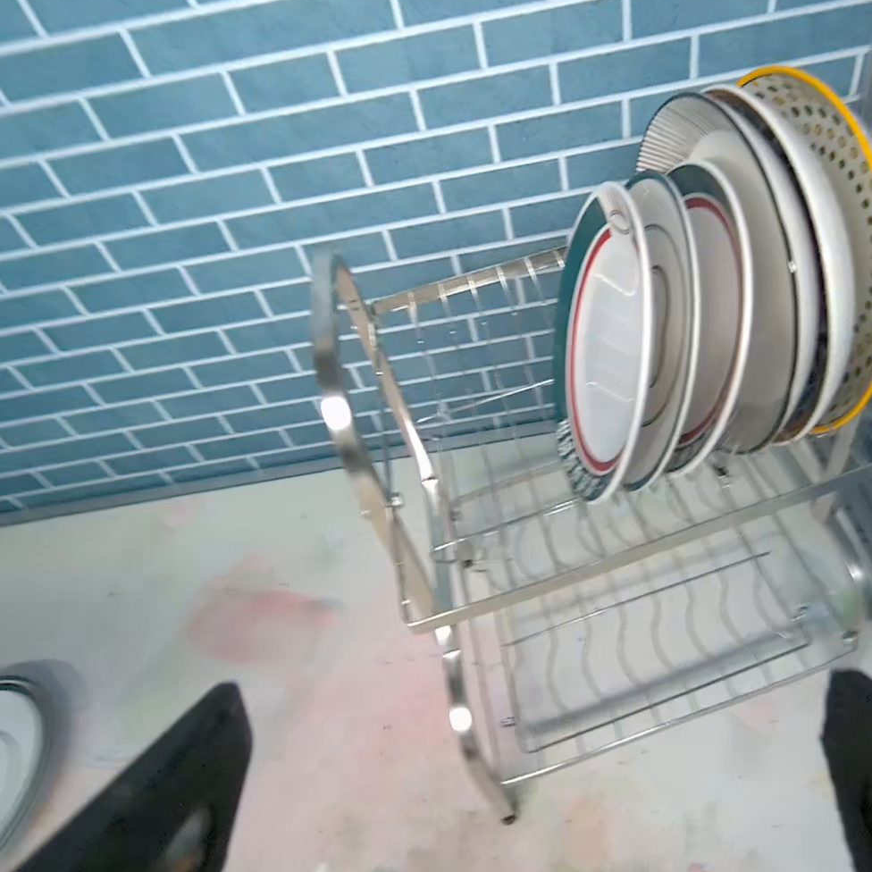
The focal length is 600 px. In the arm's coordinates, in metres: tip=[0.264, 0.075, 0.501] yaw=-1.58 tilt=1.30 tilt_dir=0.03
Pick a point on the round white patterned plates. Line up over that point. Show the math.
Round white patterned plates: pixel (725, 285)
Going straight down, the gripper lands: below the image
Error right in the image: about 0.091 m
Error up in the image: about 0.221 m
Image right, in the arm's axes = (cos(yaw), sin(yaw)) = (cos(-1.58), sin(-1.58)) = (-0.009, -1.000)
Image up, in the arm's axes = (-sin(yaw), cos(yaw)) = (1.000, -0.009)
Move = error right * image right + error up * image up = 0.091 * (-0.009, -1.000) + 0.221 * (1.000, -0.009) = (0.220, -0.093) m
Goal = tip + move = (0.264, 0.075) + (0.220, -0.093) = (0.484, -0.018) m
Distance to move = sqrt(0.220^2 + (-0.093)^2) = 0.239 m
Lined up before moving (within 0.02 m)? 0.239 >= 0.02, so no
